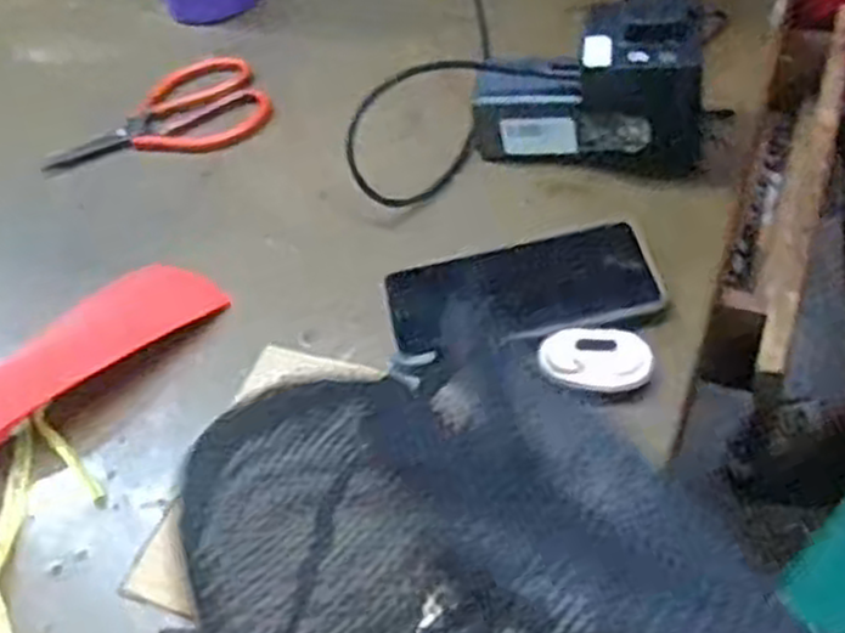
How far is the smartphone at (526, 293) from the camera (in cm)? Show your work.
Edge pixels: (389, 320), (654, 269)
Physical size across the view ≈ 17.3 cm
Size in the image = sqrt((654 - 389)^2 + (320 - 269)^2) = 270 px
Focal length ≈ 960 px
Depth = focal length * physical size / size in the image = 960 * 17.3 / 270 = 61.5 cm
